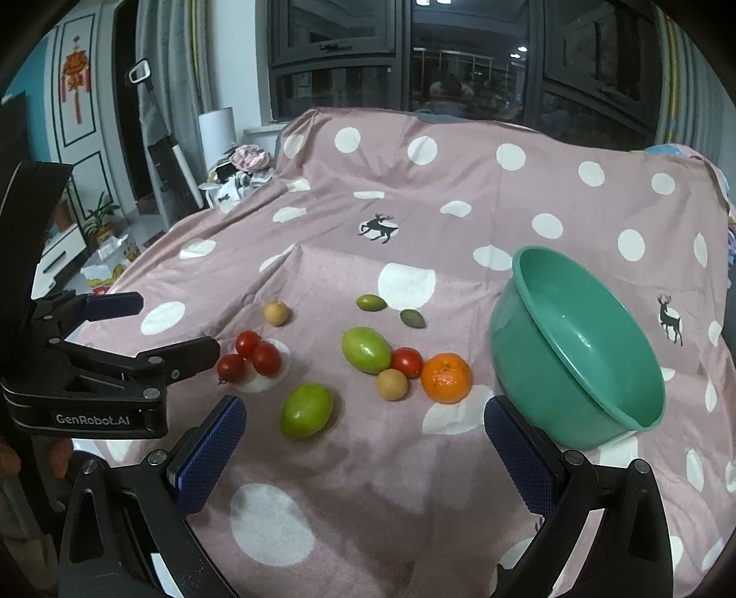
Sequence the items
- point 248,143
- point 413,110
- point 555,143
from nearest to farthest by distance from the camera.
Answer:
point 555,143 → point 413,110 → point 248,143

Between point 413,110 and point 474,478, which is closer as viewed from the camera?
point 474,478

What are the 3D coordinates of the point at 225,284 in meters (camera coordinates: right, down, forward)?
(-0.201, -0.044, 0.371)

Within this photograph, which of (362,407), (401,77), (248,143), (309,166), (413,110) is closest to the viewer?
(362,407)

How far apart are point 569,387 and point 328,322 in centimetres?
24.7

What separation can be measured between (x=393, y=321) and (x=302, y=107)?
140.5 cm

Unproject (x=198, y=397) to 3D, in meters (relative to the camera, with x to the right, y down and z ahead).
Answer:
(-0.159, 0.078, 0.228)

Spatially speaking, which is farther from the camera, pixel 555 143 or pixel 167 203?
pixel 167 203

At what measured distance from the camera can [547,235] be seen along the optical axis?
46.3cm

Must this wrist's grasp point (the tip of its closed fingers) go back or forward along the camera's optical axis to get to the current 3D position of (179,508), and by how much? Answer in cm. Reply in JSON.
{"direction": "back", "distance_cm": 7.9}

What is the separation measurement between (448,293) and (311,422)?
0.212 metres

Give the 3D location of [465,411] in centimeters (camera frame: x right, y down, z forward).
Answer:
(8.3, 8.0, 21.7)

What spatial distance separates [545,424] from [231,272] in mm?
430

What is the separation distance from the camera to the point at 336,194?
601 mm

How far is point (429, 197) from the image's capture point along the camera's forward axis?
58.9cm

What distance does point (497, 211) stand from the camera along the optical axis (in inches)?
20.31

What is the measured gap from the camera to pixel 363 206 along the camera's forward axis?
554 mm

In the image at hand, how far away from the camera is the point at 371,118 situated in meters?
0.575

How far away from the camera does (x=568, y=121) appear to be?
0.859 meters

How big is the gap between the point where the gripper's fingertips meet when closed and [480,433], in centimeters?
10.5

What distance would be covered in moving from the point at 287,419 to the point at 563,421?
0.204 meters

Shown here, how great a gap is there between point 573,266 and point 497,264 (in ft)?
0.512

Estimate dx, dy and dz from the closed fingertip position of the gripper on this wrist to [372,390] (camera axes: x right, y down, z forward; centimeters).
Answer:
(0.5, 3.2, 12.2)

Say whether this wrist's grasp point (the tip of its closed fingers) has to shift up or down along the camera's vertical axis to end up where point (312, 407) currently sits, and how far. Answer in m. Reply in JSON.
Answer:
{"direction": "down", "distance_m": 0.035}

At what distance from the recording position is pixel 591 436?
0.438 ft

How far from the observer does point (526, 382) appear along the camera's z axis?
17.8cm

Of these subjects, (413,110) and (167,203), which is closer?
(413,110)
